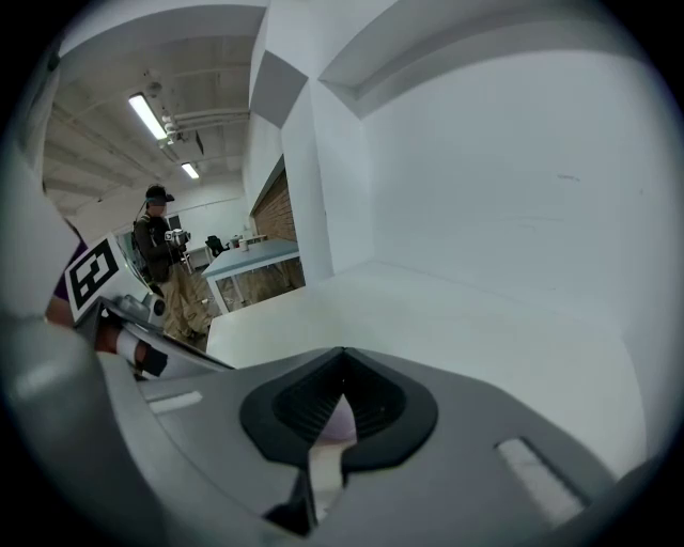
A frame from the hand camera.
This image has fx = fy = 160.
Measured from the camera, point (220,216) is 3944 mm away.
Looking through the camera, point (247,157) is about 2313 mm away.
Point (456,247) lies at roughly 375 mm from the camera.
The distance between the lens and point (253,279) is 2748 mm.
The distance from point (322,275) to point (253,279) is 2648 mm.
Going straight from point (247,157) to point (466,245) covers 3538 mm.
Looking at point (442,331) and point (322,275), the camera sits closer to point (442,331).
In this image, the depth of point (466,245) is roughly 351 mm.
